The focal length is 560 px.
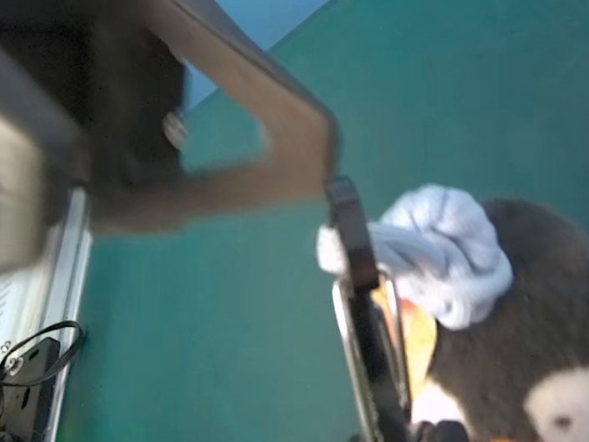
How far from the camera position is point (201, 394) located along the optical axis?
0.356 m

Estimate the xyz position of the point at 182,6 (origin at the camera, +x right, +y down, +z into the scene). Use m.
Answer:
(-0.025, -0.046, 0.128)

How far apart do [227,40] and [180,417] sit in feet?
0.910

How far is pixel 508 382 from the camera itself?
0.135m

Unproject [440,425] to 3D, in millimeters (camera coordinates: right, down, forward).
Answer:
(22, 27, 83)

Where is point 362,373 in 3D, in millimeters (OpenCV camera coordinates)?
(11, 21, 89)

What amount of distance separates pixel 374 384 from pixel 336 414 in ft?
0.684

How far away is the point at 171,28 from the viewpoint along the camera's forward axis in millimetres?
130

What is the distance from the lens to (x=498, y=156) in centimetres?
29.6

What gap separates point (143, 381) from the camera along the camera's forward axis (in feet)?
1.307

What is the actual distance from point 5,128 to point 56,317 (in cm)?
47.1

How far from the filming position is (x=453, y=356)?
0.458 ft

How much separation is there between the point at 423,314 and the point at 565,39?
0.238 m

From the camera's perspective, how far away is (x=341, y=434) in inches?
11.00

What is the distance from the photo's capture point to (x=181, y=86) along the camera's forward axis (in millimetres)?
139

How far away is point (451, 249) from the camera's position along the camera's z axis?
0.133 meters
